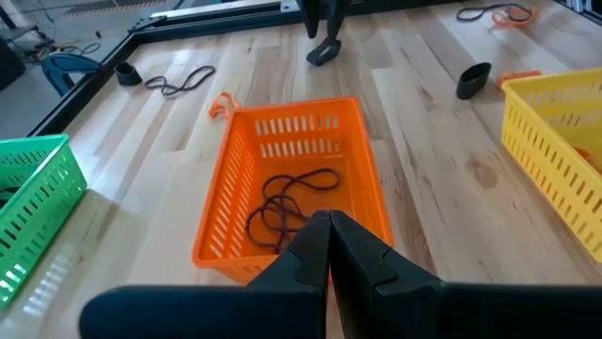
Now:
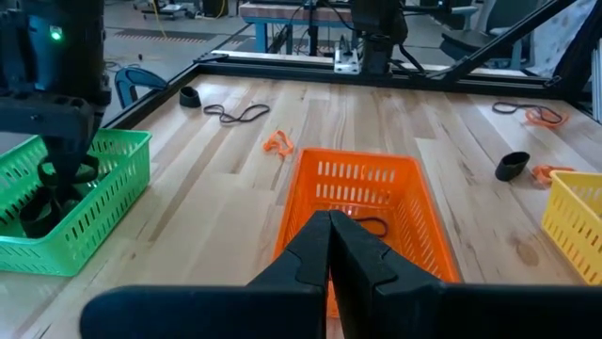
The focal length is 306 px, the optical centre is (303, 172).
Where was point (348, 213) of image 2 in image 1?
[298, 169]
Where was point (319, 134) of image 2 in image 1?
[268, 86]
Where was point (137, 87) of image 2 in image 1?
[70, 73]
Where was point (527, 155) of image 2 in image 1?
[488, 66]
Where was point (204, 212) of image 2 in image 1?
[150, 198]
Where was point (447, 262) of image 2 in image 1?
[380, 210]
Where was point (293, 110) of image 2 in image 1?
[239, 65]
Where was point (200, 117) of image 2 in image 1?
[143, 93]
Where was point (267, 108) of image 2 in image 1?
[212, 69]
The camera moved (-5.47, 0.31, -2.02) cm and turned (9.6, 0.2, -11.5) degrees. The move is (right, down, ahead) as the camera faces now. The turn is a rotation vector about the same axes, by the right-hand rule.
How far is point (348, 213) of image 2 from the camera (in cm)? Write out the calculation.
Match in image 1: (298, 169)
Lens distortion: small
Without the rotation = (298, 169) rotated by (-9.6, -0.2, 11.5) degrees = (292, 219)
Parallax in x = 292 - 348 = -56 px
Pixels from centre = 292 - 303 = -11 px
Depth = (focal length * move right - pixels from centre * move ahead) / parallax = (306 * (-5.47) - (-11) * (-2.02)) / (-56) = (-1673.82 - 22.22) / (-56) = -1696.04 / (-56) = 30.3 cm
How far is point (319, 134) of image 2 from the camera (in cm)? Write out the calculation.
Match in image 1: (268, 86)
Lens distortion: small
Without the rotation = (268, 86) rotated by (-9.6, -0.2, 11.5) degrees = (280, 134)
Parallax in x = 280 - 319 = -39 px
Pixels from centre = 280 - 303 = -23 px
Depth = (focal length * move right - pixels from centre * move ahead) / parallax = (306 * (-5.47) - (-23) * (-2.02)) / (-39) = (-1673.82 - 46.46) / (-39) = -1720.28 / (-39) = 44.1 cm
